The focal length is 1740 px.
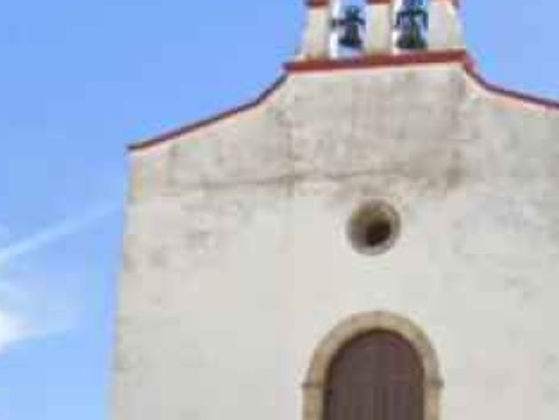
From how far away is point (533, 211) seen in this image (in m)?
24.7

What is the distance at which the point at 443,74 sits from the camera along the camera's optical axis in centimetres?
2567

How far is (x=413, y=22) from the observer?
26.2 metres

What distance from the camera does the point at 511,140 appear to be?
2521 cm

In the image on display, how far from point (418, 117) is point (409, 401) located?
13.7 feet

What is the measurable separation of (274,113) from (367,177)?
1915 millimetres

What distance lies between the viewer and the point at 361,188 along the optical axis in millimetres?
25566

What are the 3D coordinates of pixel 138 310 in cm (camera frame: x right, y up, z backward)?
(-210, -149, -2625)

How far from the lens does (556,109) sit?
25176 millimetres

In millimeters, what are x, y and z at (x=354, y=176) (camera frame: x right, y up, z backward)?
(1104, 500, -25646)

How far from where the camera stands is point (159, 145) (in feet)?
88.8

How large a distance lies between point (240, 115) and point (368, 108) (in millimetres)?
2058

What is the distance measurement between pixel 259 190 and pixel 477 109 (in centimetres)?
347

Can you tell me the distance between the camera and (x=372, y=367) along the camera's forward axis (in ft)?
82.3

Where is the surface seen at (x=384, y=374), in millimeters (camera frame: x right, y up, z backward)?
(1509, -2352, -24958)

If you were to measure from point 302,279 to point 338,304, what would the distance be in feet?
2.22

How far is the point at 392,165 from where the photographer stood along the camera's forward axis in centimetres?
2555

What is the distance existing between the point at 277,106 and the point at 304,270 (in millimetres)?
2685
